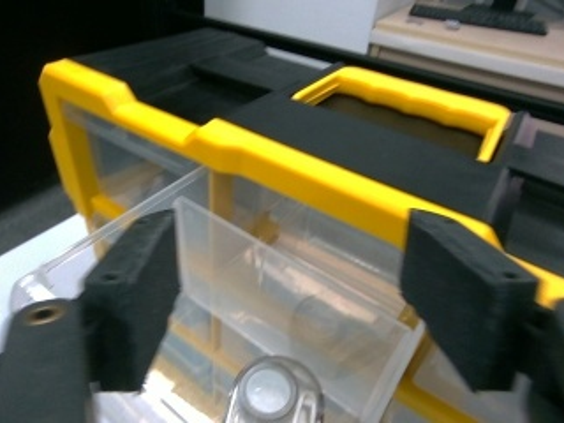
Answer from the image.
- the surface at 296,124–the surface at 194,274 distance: 0.092 meters
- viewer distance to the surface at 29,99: 1.243 meters
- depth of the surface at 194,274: 0.197 meters
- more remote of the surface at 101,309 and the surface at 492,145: the surface at 492,145
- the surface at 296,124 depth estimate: 0.189 meters
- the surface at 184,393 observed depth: 0.364 meters
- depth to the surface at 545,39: 1.207 meters
